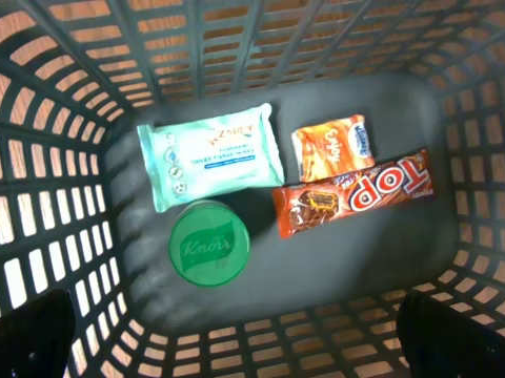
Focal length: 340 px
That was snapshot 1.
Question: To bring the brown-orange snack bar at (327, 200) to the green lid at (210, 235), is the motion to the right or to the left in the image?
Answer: left

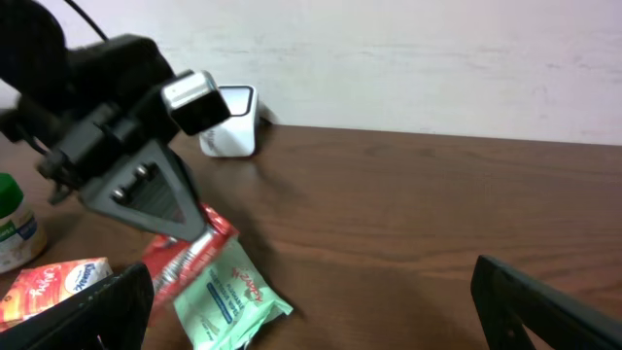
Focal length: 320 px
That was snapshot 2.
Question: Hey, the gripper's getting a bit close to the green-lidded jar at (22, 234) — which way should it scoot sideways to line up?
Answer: left

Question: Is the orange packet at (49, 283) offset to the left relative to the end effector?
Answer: yes

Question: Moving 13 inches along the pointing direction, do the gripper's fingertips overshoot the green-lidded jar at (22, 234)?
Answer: yes

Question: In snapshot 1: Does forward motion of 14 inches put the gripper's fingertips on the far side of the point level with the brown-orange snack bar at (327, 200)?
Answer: yes

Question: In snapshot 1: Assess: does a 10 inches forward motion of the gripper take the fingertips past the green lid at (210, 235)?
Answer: yes

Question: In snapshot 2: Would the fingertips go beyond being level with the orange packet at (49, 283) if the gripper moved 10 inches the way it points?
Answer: yes

